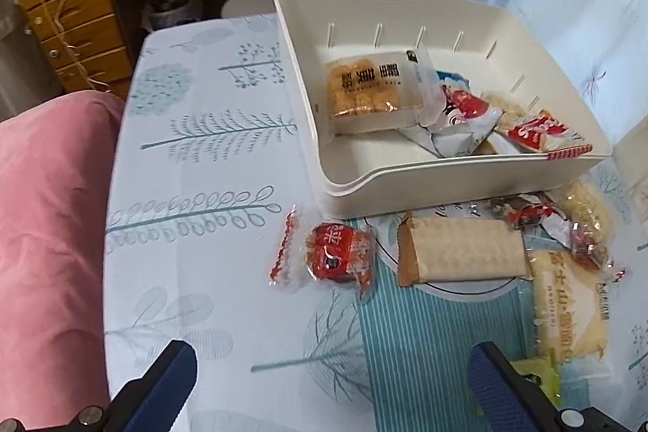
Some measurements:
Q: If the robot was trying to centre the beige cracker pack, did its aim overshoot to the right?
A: No
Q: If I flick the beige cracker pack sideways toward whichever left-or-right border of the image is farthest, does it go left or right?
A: Left
